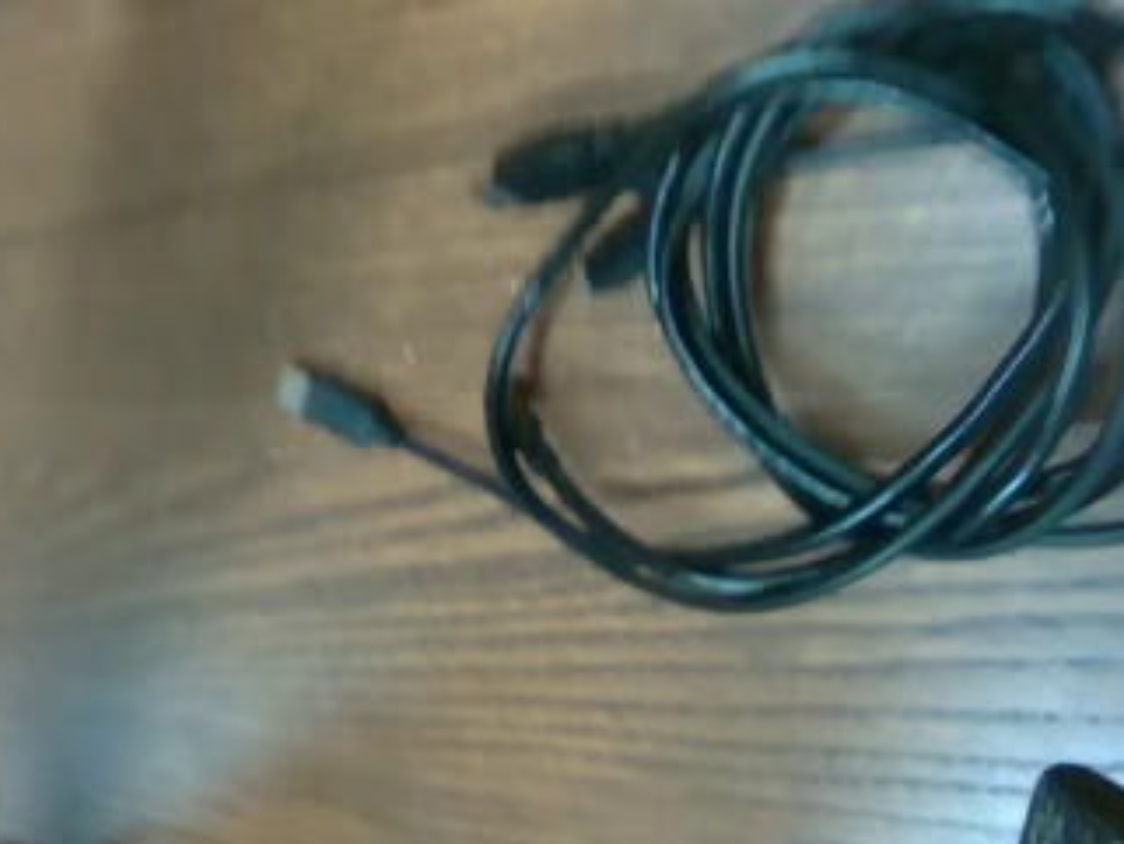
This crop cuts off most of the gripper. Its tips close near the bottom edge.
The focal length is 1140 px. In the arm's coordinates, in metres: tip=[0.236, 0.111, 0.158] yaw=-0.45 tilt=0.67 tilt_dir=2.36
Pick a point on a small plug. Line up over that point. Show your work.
Small plug: pixel (337, 407)
Where the gripper would land: (950, 450)
Gap right in the picture ≈ -0.181 m
Gap up in the picture ≈ -0.023 m, after correcting for the viewing angle (in raw pixels, the point is above the landing spot)
Picture right, in the arm's axes = (cos(yaw), sin(yaw)) = (cos(-0.45), sin(-0.45)) = (0.900, -0.435)
Picture up, in the arm's axes = (-sin(yaw), cos(yaw)) = (0.435, 0.900)
Move = gap right × picture right + gap up × picture up = -0.181 × (0.900, -0.435) + (-0.023) × (0.435, 0.900) = (-0.173, 0.058) m
Target = tip + move = (0.236, 0.111) + (-0.173, 0.058) = (0.063, 0.169) m
Length of the move = √((-0.173)² + 0.058²) = 0.182 m
Lined up to begin with (within 0.02 m)? 0.182 ≥ 0.02, so no
